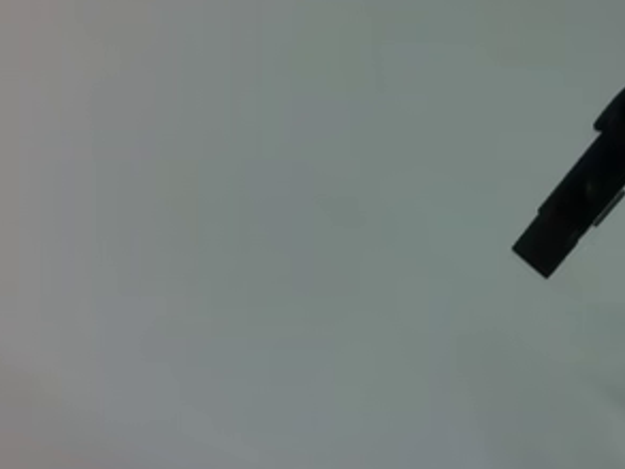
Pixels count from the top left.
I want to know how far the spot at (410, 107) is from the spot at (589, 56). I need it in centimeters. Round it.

12 centimeters

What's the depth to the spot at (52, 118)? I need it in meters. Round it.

0.49 meters

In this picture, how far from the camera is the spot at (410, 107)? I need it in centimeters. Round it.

57 centimeters

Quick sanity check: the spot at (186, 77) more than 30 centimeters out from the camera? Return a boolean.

true

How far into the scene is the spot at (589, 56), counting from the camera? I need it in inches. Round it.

25 inches

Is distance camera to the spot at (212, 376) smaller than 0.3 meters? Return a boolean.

false

